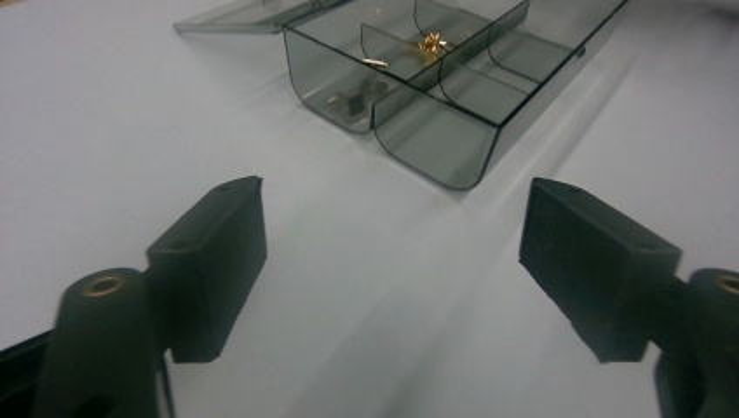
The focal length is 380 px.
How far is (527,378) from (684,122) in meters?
0.200

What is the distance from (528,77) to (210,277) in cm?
24.0

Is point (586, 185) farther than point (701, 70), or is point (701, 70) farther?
point (701, 70)

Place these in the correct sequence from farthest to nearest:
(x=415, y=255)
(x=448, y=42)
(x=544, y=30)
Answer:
(x=544, y=30), (x=448, y=42), (x=415, y=255)

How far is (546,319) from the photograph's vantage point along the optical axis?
0.142m

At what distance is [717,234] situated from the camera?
17.2 cm

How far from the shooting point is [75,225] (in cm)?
16.1

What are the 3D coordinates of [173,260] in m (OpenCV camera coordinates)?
(-0.036, 0.009, 0.070)

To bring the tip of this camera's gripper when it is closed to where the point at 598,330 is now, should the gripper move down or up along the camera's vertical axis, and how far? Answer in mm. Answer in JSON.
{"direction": "down", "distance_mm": 23}

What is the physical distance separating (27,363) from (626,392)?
0.524 ft

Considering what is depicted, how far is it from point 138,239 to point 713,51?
1.323 ft

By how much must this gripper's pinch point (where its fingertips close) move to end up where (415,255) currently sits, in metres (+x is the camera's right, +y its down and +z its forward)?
(0.009, 0.017, 0.047)

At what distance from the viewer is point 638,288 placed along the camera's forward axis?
7.1 cm

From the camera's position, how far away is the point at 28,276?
0.145 m

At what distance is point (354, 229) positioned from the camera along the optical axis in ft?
0.545

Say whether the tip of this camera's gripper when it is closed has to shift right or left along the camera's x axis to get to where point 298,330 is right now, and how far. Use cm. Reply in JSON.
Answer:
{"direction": "left", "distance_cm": 3.5}

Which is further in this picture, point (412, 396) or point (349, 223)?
point (349, 223)

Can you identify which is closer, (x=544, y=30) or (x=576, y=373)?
(x=576, y=373)

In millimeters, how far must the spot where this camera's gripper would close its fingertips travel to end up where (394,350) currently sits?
52

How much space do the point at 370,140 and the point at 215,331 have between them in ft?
0.477

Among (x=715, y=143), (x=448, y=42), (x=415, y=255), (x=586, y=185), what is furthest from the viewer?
(x=448, y=42)

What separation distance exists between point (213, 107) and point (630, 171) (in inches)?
9.07

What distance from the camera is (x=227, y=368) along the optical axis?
4.96 inches

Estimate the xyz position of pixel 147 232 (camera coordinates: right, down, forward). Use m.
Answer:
(-0.095, 0.010, 0.160)

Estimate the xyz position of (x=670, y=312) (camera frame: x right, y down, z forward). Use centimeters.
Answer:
(5.5, 1.9, 6.9)

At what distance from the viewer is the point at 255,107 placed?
0.219m

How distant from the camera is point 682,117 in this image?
0.229 meters
